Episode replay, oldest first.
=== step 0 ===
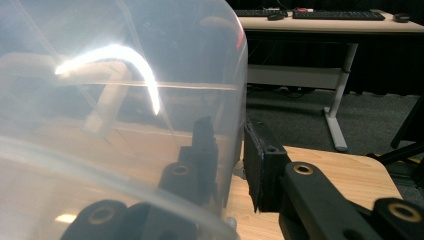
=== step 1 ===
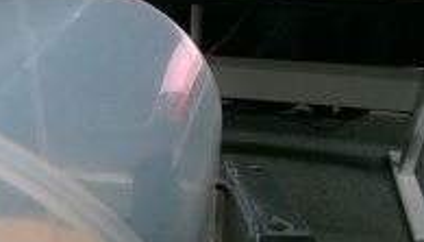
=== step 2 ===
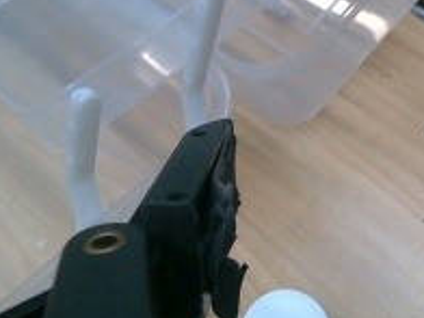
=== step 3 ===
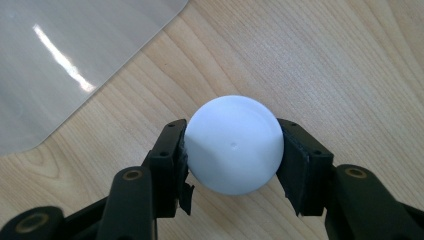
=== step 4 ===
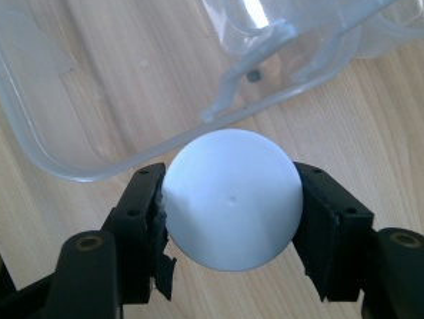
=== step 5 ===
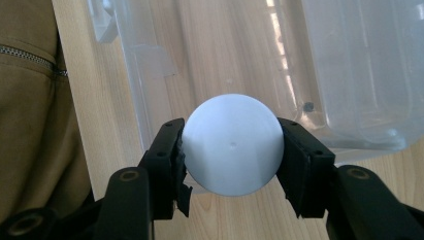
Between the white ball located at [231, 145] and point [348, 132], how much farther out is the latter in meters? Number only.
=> 0.16
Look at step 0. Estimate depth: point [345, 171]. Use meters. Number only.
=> 0.39
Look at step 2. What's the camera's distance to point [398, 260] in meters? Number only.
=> 0.27
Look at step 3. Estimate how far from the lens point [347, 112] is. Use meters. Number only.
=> 0.14
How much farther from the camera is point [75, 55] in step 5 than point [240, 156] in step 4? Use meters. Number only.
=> 0.15
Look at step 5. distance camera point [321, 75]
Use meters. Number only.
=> 0.25
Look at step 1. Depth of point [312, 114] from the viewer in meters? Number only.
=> 2.13
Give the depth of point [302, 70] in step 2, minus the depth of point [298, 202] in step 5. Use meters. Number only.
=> 0.20
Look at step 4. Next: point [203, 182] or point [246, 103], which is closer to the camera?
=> point [203, 182]
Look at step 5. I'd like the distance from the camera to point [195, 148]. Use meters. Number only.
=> 0.09
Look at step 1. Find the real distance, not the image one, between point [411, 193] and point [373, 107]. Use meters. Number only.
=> 0.31
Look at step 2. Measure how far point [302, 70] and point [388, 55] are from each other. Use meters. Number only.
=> 0.12
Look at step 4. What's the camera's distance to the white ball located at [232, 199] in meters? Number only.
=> 0.08
